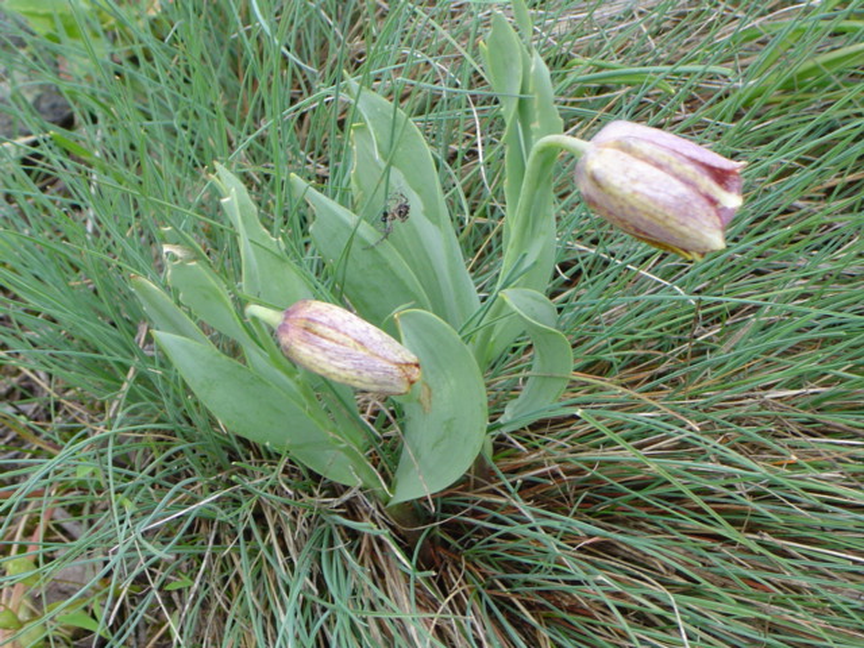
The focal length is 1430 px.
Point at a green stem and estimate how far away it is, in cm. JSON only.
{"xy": [525, 240], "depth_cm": 33.1}
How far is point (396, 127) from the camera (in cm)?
35.4
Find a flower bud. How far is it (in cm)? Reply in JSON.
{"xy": [660, 188], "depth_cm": 28.6}
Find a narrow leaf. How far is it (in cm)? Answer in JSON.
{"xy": [424, 196], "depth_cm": 35.0}
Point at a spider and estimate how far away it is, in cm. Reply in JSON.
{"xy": [393, 213], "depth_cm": 35.0}
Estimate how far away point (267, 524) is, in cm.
38.8
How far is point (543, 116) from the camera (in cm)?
31.5
